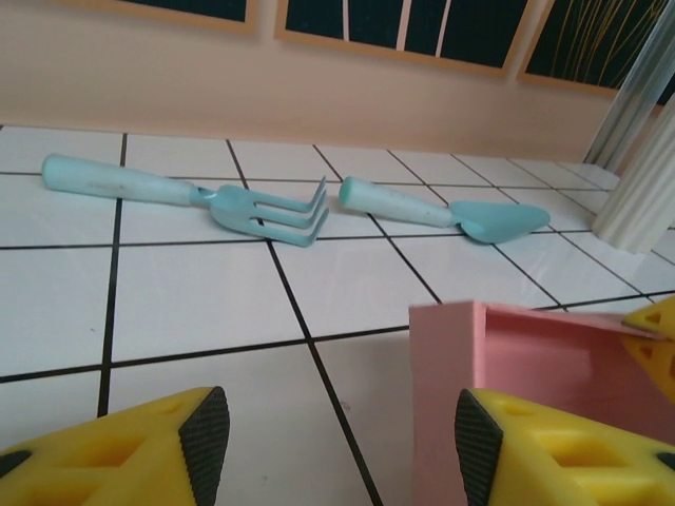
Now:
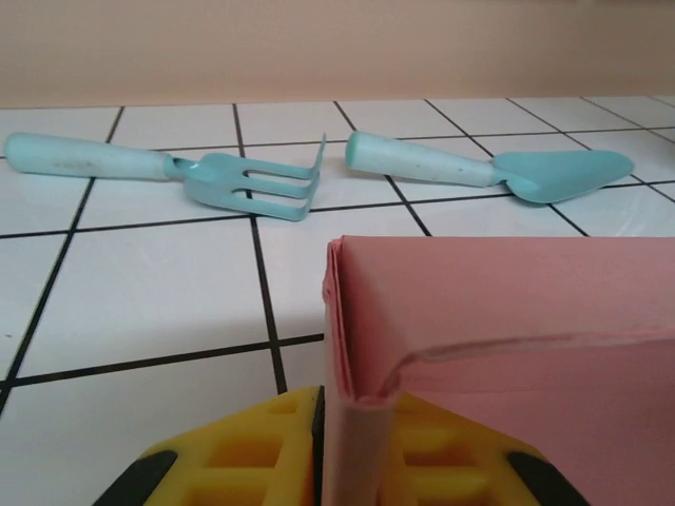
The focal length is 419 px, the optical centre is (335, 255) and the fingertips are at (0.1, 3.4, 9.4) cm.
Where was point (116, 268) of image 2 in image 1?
[165, 278]
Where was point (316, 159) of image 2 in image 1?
[315, 196]
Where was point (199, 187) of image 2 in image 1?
[223, 213]
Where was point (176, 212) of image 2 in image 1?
[203, 233]
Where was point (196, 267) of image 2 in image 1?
[232, 280]
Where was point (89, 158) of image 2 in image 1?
[122, 182]
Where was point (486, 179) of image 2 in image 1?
[446, 222]
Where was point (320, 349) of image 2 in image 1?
[345, 346]
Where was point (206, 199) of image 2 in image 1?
[230, 224]
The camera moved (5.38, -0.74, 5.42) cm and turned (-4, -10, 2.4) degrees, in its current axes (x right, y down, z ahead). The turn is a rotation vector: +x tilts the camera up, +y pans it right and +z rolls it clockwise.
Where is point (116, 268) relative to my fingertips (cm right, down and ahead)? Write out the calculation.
Same point in image 1: (165, 278)
Lens distortion: small
With the camera's turn undone = (165, 278) rotated by (4, 10, -2.4) degrees = (246, 253)
Parallax in x = 246 - 116 = 130 px
Pixels from centre = 246 - 335 = -89 px
Depth = (focal length * move right - pixels from centre * move ahead) / parallax = (419 * 5.38 - (-89) * 5.42) / 130 = (2254.22 - (-482.38)) / 130 = 2736.6 / 130 = 21.1 cm
Right of the camera = (x - centre x) * depth / focal length = (116 - 335) * 21.1 / 419 = -11.0 cm
Down from the camera = (y - centre y) * depth / focal length = (268 - 255) * 21.1 / 419 = 0.7 cm
From the fingertips = (right, down, depth) - fingertips = (-11.0, 0.7, 21.1) - (0.1, 3.4, 9.4) = (-11.1, -2.7, 11.7) cm
Between the fingers? no
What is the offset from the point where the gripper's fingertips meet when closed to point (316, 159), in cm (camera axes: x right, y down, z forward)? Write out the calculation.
Same point in image 1: (315, 196)
Lens distortion: small
With the camera's turn undone = (315, 196) rotated by (4, 10, -2.4) degrees = (386, 165)
Parallax in x = 386 - 316 = 70 px
Pixels from centre = 386 - 335 = 51 px
Depth = (focal length * move right - pixels from centre * move ahead) / parallax = (419 * 5.38 - 51 * 5.42) / 70 = (2254.22 - 276.42) / 70 = 1977.8 / 70 = 28.3 cm
Right of the camera = (x - centre x) * depth / focal length = (316 - 335) * 28.3 / 419 = -1.3 cm
Down from the camera = (y - centre y) * depth / focal length = (159 - 255) * 28.3 / 419 = -6.5 cm
From the fingertips = (right, down, depth) - fingertips = (-1.3, -6.5, 28.3) - (0.1, 3.4, 9.4) = (-1.4, -9.9, 18.9) cm
Between the fingers? no
